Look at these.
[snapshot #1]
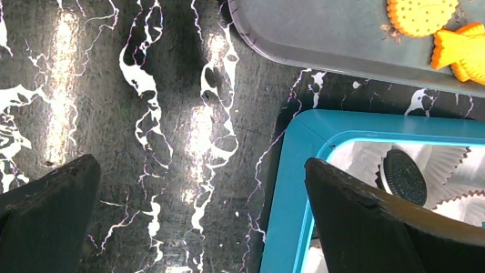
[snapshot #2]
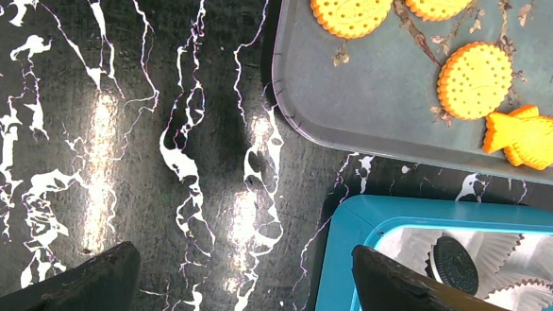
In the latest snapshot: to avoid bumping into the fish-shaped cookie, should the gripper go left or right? Left
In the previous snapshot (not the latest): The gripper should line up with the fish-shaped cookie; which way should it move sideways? Right
